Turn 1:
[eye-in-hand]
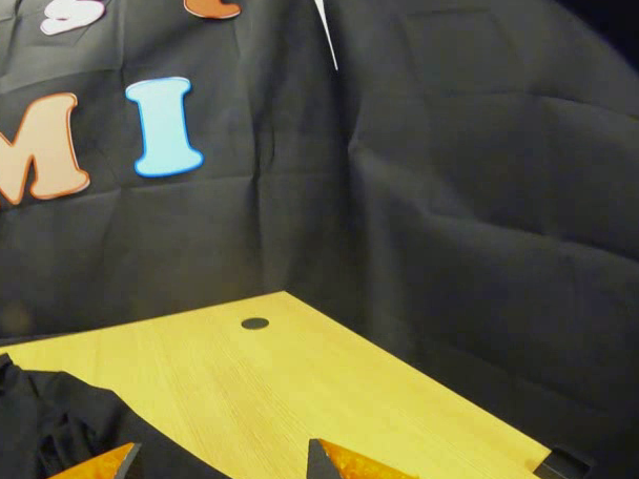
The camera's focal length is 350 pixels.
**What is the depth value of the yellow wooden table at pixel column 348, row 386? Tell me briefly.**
407 millimetres or so.

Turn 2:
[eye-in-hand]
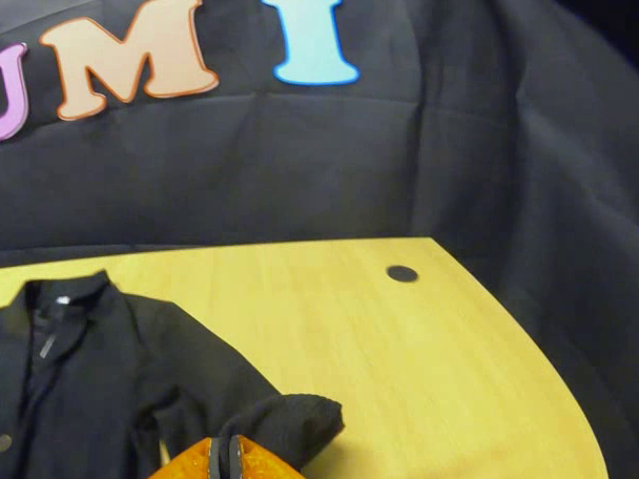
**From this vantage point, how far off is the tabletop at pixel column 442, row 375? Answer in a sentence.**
Its depth is about 342 millimetres.

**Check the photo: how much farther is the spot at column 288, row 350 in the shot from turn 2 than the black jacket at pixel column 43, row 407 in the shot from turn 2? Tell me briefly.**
Roughly 149 millimetres.

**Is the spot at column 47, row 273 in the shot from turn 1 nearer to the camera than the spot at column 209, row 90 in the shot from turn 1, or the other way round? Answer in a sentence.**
The spot at column 47, row 273 in the shot from turn 1 is nearer.

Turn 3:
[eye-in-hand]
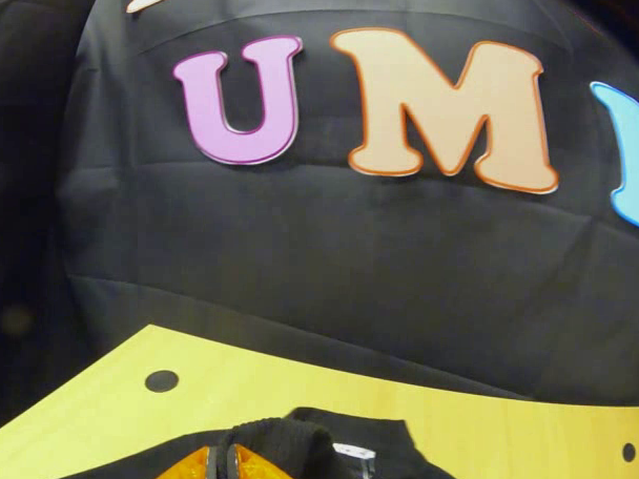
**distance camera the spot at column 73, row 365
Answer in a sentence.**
The camera is 866 millimetres from the spot at column 73, row 365.

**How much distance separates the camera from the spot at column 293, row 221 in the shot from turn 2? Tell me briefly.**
709 millimetres.

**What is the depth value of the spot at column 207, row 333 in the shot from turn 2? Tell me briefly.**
Estimated at 342 millimetres.

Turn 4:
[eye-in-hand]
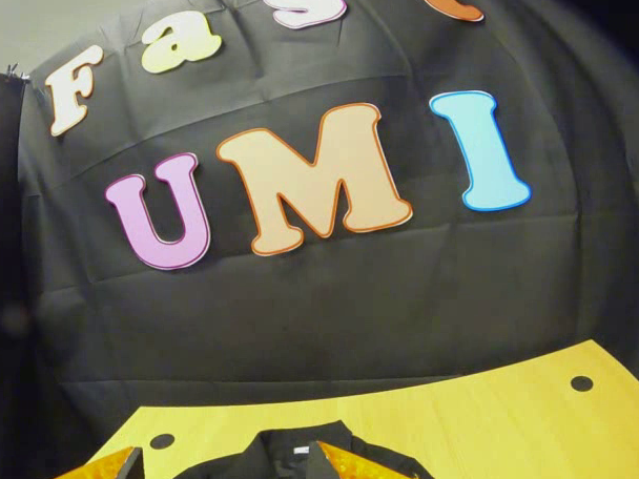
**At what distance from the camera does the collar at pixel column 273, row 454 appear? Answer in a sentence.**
The depth is 436 millimetres.

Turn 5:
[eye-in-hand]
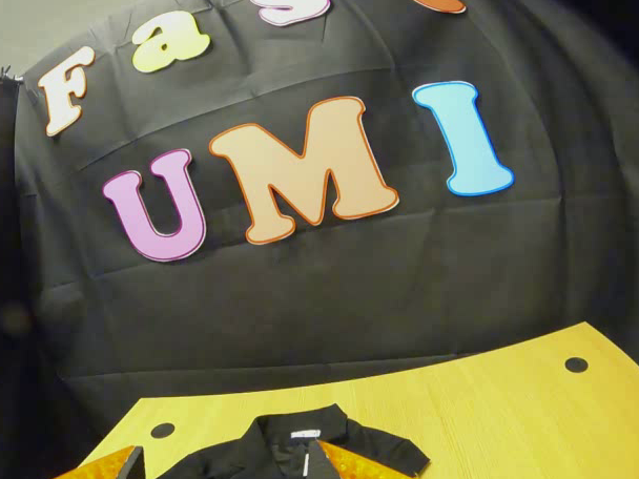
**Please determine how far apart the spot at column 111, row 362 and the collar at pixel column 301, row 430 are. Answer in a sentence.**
My estimate is 701 millimetres.

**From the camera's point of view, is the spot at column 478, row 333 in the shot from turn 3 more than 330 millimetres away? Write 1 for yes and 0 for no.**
1

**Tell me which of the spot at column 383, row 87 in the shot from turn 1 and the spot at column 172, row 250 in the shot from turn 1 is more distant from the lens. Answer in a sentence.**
The spot at column 383, row 87 in the shot from turn 1 is further.

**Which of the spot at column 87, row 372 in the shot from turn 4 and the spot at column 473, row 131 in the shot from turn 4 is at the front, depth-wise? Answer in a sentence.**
The spot at column 473, row 131 in the shot from turn 4 is nearer the lens.

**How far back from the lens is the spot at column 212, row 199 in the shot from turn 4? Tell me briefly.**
Around 763 millimetres.

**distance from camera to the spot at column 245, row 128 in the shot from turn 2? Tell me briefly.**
Maybe 643 millimetres.

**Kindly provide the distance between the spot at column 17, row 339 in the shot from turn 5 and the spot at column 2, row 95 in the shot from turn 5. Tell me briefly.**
About 996 millimetres.

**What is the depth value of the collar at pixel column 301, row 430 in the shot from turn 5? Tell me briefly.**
Depth: 470 millimetres.

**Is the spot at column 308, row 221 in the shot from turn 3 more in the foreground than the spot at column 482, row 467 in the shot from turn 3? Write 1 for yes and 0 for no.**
0

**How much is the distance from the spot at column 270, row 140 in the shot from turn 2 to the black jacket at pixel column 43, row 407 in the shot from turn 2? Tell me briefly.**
616 millimetres

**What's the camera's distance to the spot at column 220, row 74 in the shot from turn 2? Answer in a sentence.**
I'd say 603 millimetres.

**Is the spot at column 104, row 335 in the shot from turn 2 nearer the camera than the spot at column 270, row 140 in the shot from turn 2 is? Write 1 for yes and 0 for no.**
1

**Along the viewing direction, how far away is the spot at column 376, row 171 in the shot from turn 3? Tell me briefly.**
572 millimetres.

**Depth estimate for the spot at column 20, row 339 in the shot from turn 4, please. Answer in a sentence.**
I'd estimate 731 millimetres.

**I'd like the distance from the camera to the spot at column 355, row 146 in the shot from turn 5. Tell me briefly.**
726 millimetres or so.

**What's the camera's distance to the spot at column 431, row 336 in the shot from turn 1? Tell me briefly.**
840 millimetres.

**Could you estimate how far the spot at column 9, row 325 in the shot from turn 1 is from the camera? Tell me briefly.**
Depth: 552 millimetres.

